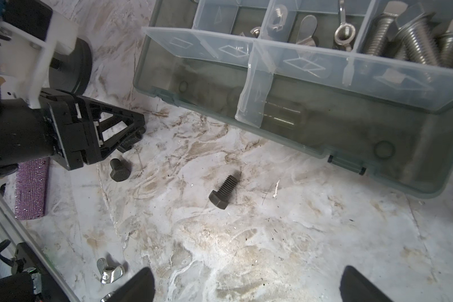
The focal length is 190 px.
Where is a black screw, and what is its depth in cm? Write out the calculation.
Pixel: (219, 198)
Edges: (214, 205), (233, 177)
Size in the image = √((233 − 214)² + (205 − 177)²) = 34 px
True size ≈ 3.5 cm
Depth = focal length × true size / size in the image = 190 × 3.5 / 34 = 19.6 cm
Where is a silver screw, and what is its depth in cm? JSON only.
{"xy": [414, 33], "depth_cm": 13.3}
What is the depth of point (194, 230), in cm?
23.8
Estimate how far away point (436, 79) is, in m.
0.115
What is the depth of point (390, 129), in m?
0.163
